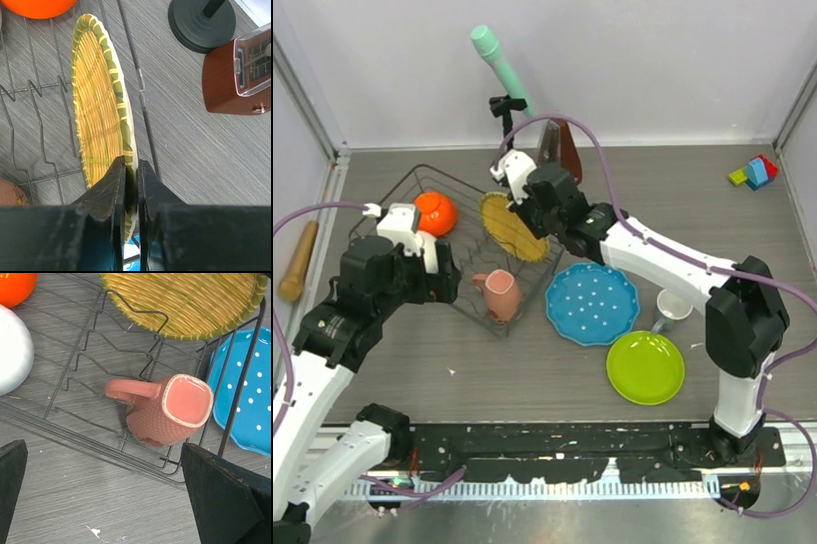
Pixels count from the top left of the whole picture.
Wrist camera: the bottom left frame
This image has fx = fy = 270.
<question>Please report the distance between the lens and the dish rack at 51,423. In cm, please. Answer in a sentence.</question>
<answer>The dish rack at 51,423 has a depth from the camera of 34.9 cm.</answer>
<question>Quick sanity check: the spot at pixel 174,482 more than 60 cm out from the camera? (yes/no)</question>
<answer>no</answer>
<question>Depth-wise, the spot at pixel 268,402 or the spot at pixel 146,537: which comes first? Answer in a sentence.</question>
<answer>Between the spot at pixel 268,402 and the spot at pixel 146,537, the one that comes first in depth is the spot at pixel 146,537.</answer>
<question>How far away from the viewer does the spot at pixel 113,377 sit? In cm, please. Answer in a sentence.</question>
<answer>The z-distance from the camera to the spot at pixel 113,377 is 38.4 cm.</answer>
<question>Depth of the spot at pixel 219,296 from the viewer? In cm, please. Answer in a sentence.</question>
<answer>Along the camera's viewing axis, the spot at pixel 219,296 is 29.5 cm out.</answer>
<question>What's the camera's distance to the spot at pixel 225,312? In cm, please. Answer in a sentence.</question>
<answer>Seen from the camera, the spot at pixel 225,312 lies at a depth of 30.2 cm.</answer>
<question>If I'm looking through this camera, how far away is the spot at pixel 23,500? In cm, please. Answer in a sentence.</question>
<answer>Relative to the camera, the spot at pixel 23,500 sits at a depth of 32.5 cm.</answer>
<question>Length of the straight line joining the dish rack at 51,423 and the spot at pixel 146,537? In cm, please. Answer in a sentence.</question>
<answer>The distance separating the dish rack at 51,423 and the spot at pixel 146,537 is roughly 20.0 cm.</answer>
